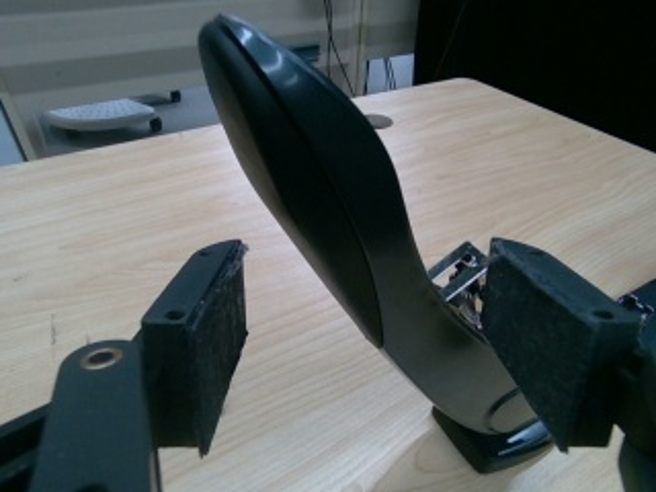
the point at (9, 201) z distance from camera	41.9 cm
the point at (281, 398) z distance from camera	26.6 cm
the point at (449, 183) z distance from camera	46.9 cm
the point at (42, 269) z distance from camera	34.6 cm
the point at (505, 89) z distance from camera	149.4 cm
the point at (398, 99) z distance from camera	65.6 cm
